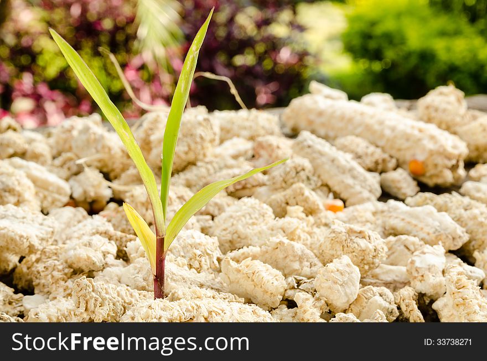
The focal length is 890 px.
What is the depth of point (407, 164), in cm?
63.0
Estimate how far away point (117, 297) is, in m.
0.416
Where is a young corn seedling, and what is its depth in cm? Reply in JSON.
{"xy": [147, 176], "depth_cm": 40.0}
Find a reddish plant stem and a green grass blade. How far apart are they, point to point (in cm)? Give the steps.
Reddish plant stem: pixel (159, 268), depth: about 41.8 cm
Green grass blade: pixel (179, 113), depth: about 40.0 cm
Difference across the image: about 7.2 cm
Depth difference = 41.8 - 40.0 = 1.8 cm
Straight-line distance = sqrt(difference across the image^2 + depth difference^2) = sqrt(7.2^2 + 1.8^2) = 7.4 cm
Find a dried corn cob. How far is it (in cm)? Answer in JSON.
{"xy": [383, 135], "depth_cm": 64.3}
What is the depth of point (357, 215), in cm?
53.1
